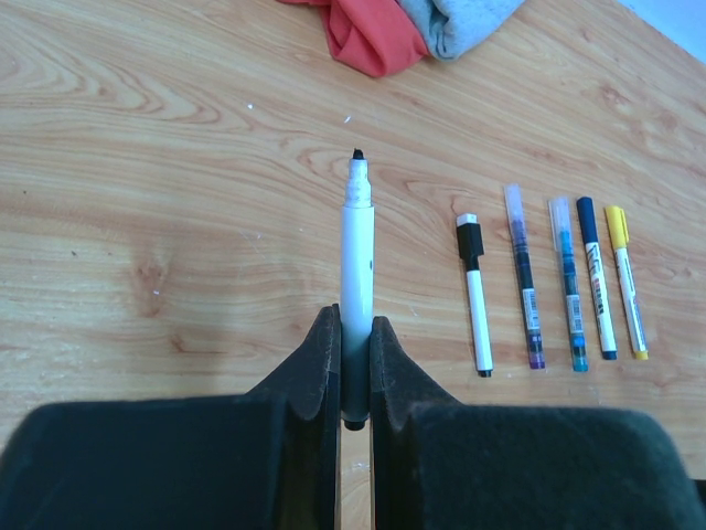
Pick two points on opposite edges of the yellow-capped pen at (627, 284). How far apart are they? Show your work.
Actual size ≈ 14.1 cm
Opposite edges: (613, 205), (641, 359)
Apparent size = √((641 - 613)² + (359 - 205)²) = 157 px
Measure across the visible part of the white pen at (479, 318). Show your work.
Actual size ≈ 11.0 cm
Opposite edges: (466, 213), (487, 376)
Apparent size = √((487 - 466)² + (376 - 213)²) = 164 px
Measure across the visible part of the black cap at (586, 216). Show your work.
Actual size ≈ 4.1 cm
Opposite edges: (583, 196), (590, 242)
Apparent size = √((590 - 583)² + (242 - 196)²) = 47 px
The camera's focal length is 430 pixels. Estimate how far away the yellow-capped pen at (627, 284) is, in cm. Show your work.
Depth = focal length · actual size / apparent size = 430 · 14.1 / 157 = 38.6 cm
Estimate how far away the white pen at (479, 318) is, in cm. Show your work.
Depth = focal length · actual size / apparent size = 430 · 11.0 / 164 = 28.8 cm
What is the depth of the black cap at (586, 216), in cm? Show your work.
Depth = focal length · actual size / apparent size = 430 · 4.1 / 47 = 37.5 cm
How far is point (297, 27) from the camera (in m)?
0.28
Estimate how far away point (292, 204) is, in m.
0.25
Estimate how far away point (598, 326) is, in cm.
35.7
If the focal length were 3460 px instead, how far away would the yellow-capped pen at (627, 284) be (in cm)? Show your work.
Depth = focal length · actual size / apparent size = 3460 · 14.1 / 157 = 310.7 cm
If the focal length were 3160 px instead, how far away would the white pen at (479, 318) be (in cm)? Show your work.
Depth = focal length · actual size / apparent size = 3160 · 11.0 / 164 = 212.0 cm
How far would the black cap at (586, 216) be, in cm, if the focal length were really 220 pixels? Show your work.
Depth = focal length · actual size / apparent size = 220 · 4.1 / 47 = 19.2 cm
